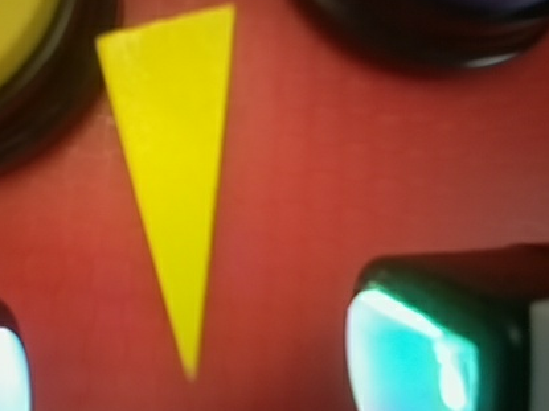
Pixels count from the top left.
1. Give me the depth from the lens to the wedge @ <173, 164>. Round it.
8 cm.
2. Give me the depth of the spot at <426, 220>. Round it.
12 cm.
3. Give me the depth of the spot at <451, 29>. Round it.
10 cm.
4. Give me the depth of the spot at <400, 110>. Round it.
12 cm.
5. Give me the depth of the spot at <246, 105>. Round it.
11 cm.
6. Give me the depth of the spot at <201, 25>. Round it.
8 cm.
